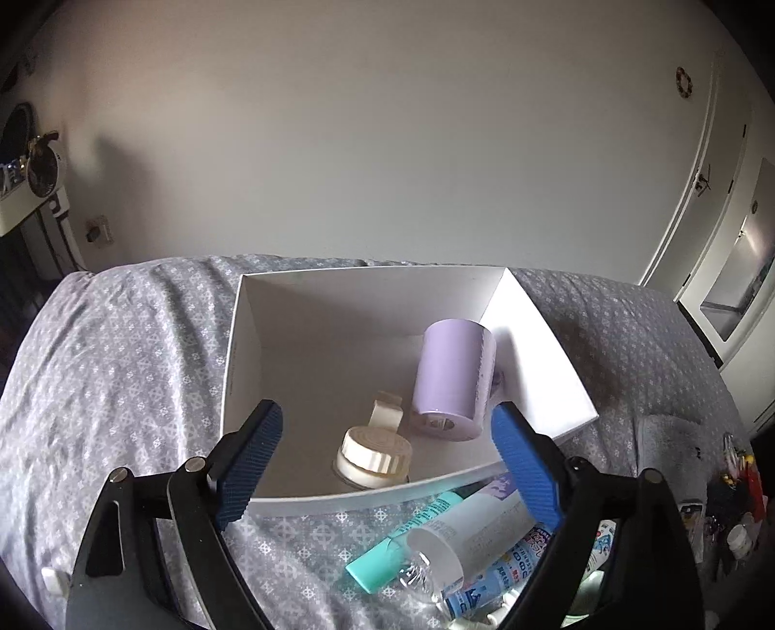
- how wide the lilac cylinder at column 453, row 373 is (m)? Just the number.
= 0.075
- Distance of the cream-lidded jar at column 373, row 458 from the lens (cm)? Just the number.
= 20.0
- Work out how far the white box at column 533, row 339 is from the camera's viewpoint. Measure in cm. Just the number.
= 28.2
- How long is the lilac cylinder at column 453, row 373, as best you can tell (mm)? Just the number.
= 122
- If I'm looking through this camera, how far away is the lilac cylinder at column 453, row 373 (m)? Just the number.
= 0.271
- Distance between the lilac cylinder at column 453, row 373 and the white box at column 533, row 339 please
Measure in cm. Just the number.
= 9.5
